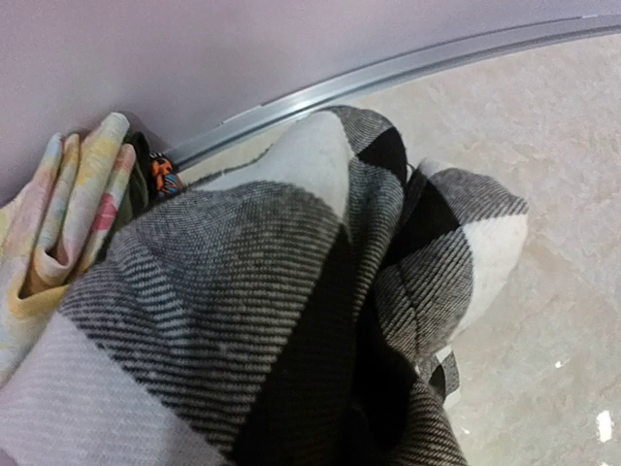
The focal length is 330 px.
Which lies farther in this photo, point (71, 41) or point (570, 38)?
point (570, 38)

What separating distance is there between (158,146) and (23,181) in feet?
0.537

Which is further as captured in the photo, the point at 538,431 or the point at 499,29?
the point at 499,29

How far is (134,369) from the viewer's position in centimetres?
4.4

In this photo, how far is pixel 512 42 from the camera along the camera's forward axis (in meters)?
0.293

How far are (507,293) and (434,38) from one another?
0.890 feet

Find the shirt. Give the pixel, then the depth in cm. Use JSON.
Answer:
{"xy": [291, 291], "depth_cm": 5.4}

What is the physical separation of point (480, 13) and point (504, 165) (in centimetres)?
17.2

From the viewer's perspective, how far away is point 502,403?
0.776ft

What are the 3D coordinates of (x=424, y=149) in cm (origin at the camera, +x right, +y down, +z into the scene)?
(10.8, -7.3, 28.8)

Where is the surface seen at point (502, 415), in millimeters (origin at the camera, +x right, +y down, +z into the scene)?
(178, 172, 234)

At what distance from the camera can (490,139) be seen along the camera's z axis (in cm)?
27.9

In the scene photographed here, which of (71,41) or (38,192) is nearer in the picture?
(71,41)

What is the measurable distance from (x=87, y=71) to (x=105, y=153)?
6.8 cm

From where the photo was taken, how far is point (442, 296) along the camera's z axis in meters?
0.066

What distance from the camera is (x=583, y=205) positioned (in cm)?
25.2

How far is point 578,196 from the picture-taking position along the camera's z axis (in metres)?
0.254

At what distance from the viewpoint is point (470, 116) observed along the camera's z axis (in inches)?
11.27

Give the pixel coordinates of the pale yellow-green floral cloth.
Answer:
(59, 223)
